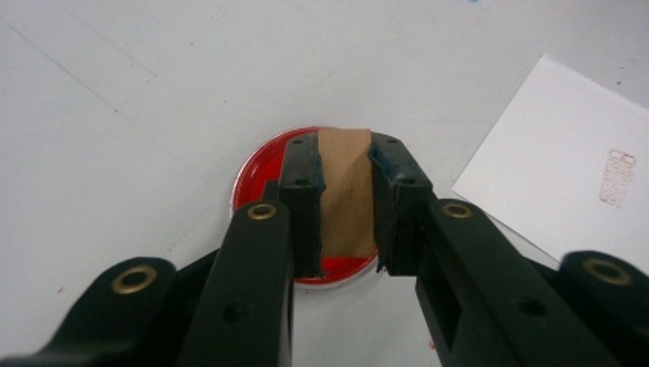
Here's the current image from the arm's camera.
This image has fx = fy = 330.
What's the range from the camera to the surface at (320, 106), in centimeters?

I'd estimate 18.7cm.

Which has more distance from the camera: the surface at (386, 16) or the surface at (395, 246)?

The more distant is the surface at (386, 16).

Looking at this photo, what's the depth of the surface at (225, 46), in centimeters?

Its depth is about 20.1cm.

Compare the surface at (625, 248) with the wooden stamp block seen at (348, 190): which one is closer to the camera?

The nearer one is the wooden stamp block seen at (348, 190).

